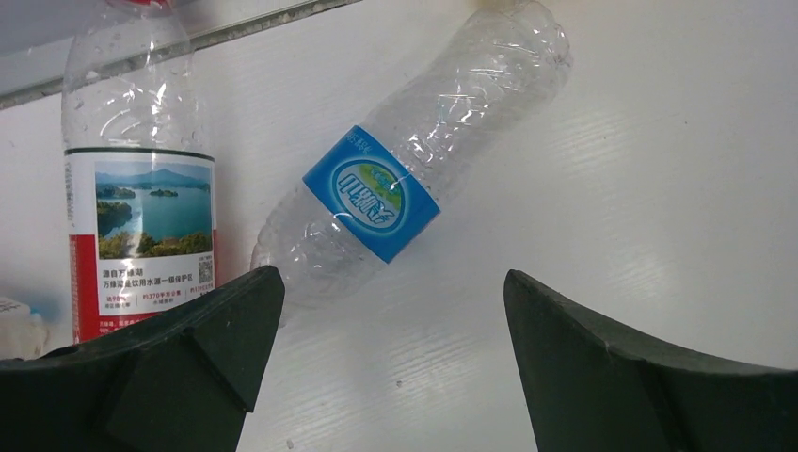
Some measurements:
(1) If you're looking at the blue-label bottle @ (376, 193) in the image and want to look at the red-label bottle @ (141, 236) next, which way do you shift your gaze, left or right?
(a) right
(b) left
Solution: (b)
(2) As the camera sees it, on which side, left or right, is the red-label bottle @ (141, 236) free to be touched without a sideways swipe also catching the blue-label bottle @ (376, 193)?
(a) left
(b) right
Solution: (a)
